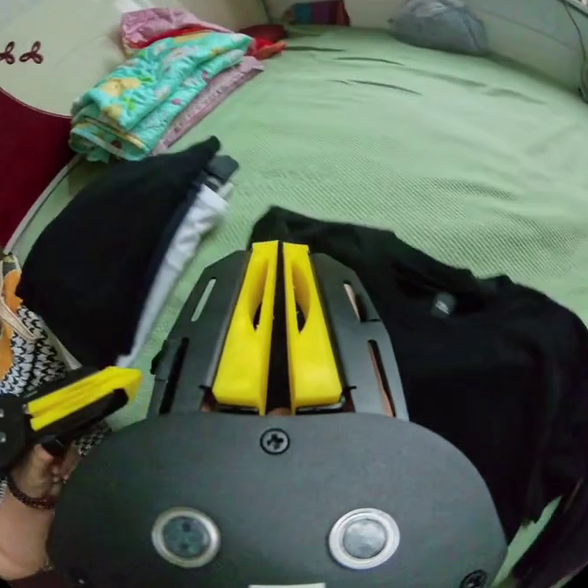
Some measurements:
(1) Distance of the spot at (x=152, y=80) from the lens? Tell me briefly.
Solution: The scene depth at the spot at (x=152, y=80) is 40 centimeters.
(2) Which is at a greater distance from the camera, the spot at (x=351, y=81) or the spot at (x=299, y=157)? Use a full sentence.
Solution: Comparing the spot at (x=351, y=81) with the spot at (x=299, y=157), the object at greater depth is the spot at (x=351, y=81).
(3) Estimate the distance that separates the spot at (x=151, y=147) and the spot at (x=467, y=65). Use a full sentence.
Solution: Between the spot at (x=151, y=147) and the spot at (x=467, y=65), the distance is 103 centimeters.
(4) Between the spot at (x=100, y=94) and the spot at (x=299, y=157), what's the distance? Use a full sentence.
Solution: The real-world distance between the spot at (x=100, y=94) and the spot at (x=299, y=157) is approximately 52 centimeters.
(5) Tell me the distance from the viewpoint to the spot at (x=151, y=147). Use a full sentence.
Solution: From the lens, the spot at (x=151, y=147) is about 43 centimeters away.
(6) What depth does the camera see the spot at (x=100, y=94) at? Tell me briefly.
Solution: The scene depth at the spot at (x=100, y=94) is 34 centimeters.
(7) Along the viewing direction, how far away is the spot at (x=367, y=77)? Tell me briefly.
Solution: The spot at (x=367, y=77) sits 48 centimeters from the camera.
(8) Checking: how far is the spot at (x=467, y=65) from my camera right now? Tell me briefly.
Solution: The spot at (x=467, y=65) sits 48 centimeters from the camera.
